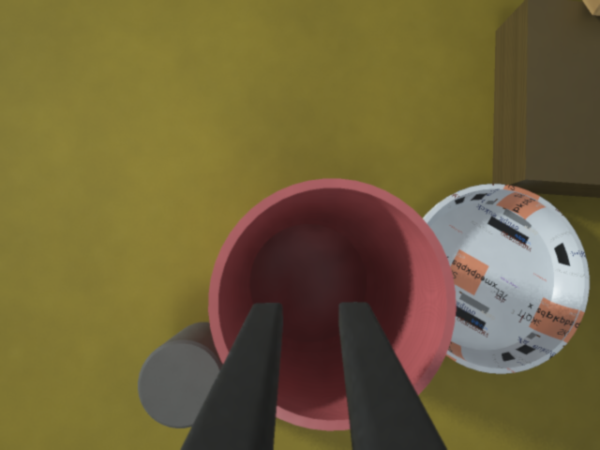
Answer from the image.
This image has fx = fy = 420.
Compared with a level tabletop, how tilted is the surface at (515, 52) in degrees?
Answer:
90 degrees
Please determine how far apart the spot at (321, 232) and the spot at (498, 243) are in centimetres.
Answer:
11.1 cm
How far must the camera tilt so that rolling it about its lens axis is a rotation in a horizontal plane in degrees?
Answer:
6 degrees
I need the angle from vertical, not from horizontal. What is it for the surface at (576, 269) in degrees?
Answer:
9 degrees
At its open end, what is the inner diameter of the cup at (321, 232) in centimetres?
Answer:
7.5 cm
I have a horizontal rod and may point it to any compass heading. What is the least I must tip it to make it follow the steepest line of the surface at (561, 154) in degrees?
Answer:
0 degrees
